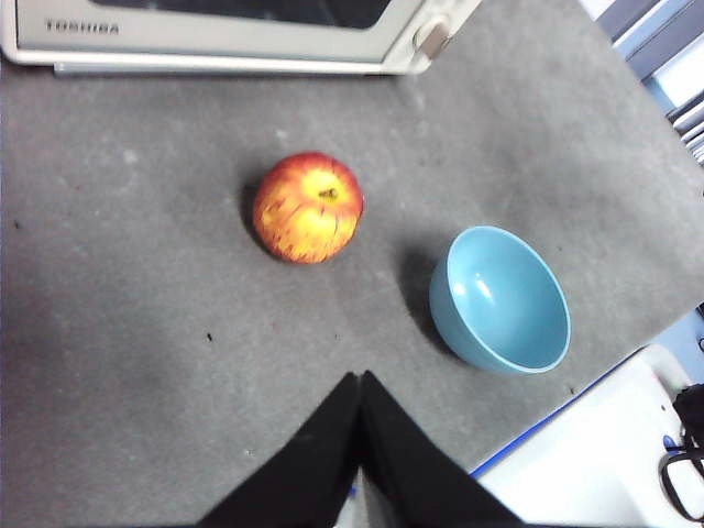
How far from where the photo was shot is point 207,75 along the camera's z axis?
1.346ft

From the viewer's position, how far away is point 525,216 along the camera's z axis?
0.543 metres

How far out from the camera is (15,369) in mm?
255

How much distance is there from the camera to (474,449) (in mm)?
370

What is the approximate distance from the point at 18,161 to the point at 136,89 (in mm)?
103

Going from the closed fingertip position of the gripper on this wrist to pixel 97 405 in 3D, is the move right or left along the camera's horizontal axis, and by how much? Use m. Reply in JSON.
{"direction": "left", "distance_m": 0.140}

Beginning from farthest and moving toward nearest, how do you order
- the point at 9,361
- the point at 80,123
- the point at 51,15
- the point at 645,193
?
the point at 645,193 → the point at 80,123 → the point at 51,15 → the point at 9,361

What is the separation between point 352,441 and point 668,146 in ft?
3.071

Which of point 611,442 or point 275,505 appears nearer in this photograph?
point 275,505

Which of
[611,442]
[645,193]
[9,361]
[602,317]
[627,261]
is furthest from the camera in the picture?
[645,193]

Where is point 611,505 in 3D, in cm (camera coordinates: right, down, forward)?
(20.7, 19.9, 41.4)

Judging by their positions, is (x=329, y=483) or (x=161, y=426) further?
(x=161, y=426)

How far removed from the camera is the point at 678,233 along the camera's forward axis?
2.322 feet

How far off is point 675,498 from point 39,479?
1.652ft

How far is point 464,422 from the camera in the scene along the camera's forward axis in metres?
0.377

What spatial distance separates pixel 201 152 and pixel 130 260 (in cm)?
10.5

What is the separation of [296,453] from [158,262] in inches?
10.43

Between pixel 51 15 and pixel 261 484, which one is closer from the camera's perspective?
pixel 261 484

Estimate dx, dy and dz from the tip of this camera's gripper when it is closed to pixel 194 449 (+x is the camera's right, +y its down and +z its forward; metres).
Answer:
(-0.093, 0.073, 0.155)

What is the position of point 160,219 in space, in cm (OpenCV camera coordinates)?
(-13.2, -3.0, 33.1)

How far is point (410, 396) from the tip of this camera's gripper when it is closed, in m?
0.252

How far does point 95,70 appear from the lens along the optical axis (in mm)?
345

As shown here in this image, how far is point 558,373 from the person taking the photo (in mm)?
454

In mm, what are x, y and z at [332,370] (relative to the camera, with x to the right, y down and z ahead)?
(-19, 73, 343)

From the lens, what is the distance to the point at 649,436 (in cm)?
47.8

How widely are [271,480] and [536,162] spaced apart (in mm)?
600

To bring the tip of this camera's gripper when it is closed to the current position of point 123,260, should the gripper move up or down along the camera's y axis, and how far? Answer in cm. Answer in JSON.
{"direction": "up", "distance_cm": 3.2}
